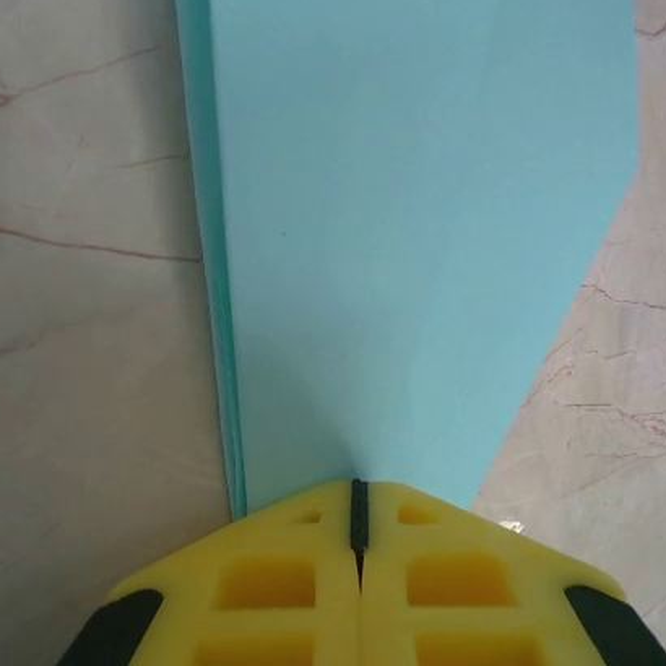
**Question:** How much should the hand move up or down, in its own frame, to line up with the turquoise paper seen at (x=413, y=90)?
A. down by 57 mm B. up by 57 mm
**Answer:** B

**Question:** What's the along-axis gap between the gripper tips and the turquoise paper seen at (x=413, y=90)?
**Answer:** 24 mm.

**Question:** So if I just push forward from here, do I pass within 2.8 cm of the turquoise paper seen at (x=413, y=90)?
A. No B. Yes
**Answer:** A

